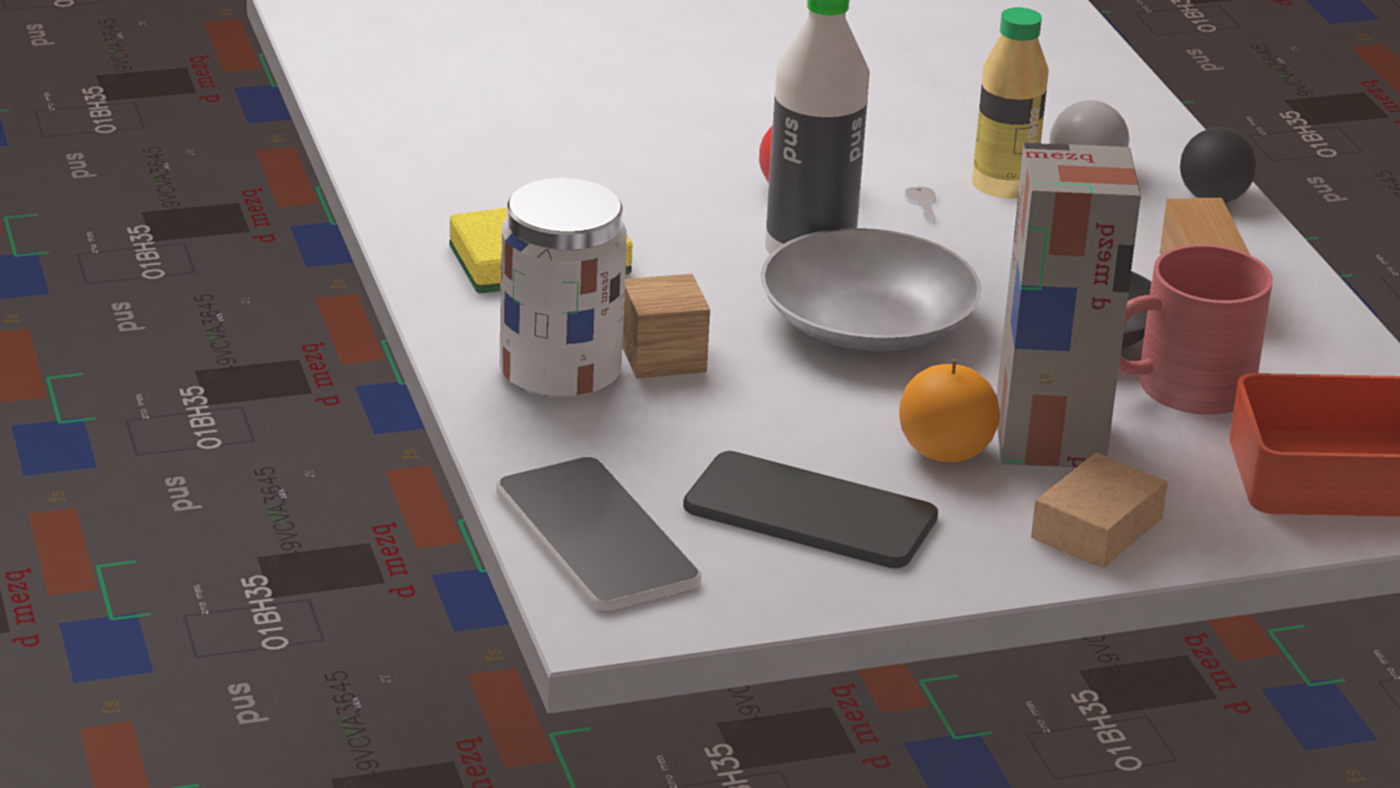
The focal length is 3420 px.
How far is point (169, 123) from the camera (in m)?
4.318
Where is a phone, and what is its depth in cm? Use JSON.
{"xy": [811, 509], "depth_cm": 216.0}
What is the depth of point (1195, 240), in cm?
241.2
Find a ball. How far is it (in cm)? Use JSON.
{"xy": [1218, 164], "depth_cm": 251.8}
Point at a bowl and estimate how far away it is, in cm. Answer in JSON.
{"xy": [870, 288], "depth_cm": 241.3}
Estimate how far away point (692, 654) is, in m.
2.036
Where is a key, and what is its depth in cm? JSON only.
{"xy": [922, 200], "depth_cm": 253.1}
